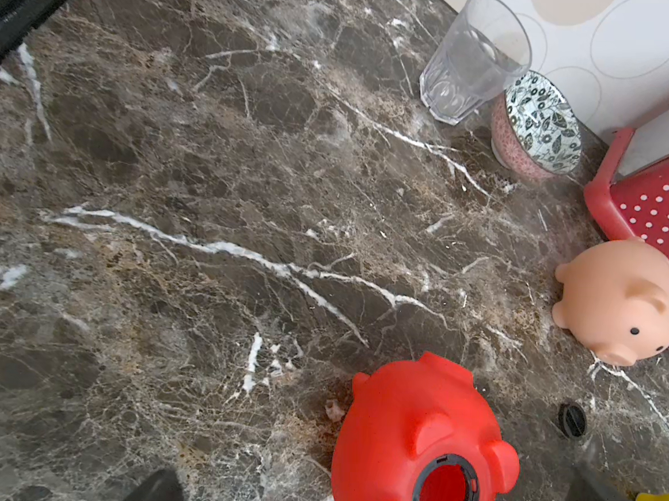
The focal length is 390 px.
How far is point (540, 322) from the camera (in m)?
0.42
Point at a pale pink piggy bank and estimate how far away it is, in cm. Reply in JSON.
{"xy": [621, 311], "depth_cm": 36.1}
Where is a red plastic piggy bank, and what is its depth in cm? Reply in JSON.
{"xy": [425, 462], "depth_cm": 21.3}
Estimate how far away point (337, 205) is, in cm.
34.4
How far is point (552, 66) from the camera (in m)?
0.55
